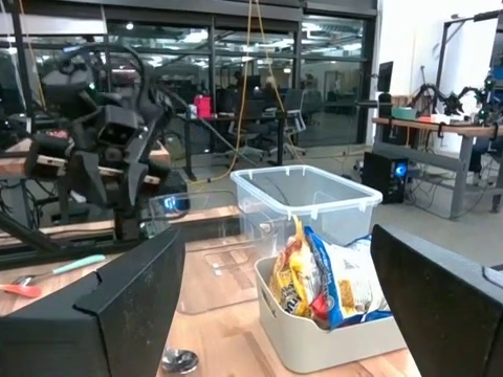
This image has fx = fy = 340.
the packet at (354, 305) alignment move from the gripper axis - right 4 inches, down 8 inches
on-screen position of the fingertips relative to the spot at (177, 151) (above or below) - below
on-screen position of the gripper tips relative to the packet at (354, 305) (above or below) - above
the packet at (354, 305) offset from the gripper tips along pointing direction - 8 inches
